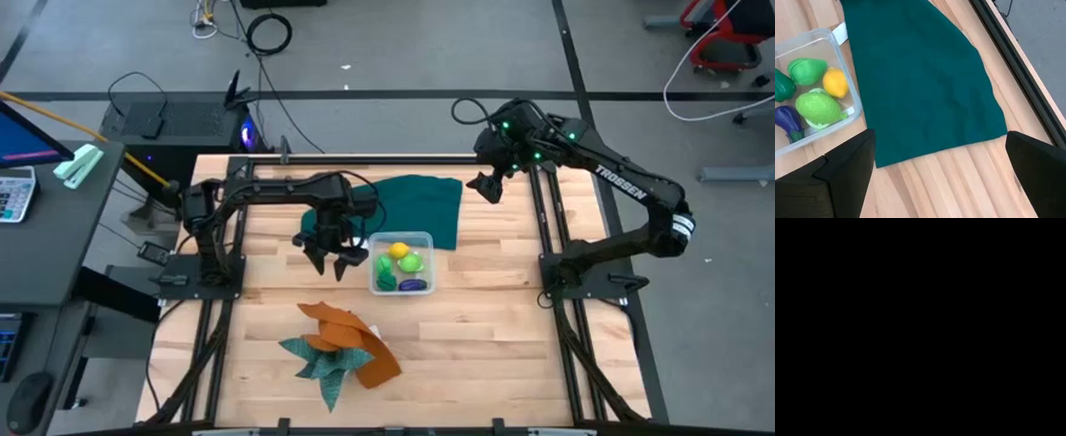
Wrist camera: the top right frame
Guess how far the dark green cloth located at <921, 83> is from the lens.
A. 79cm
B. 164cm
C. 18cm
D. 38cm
D. 38cm

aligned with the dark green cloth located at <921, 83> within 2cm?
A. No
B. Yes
A. No

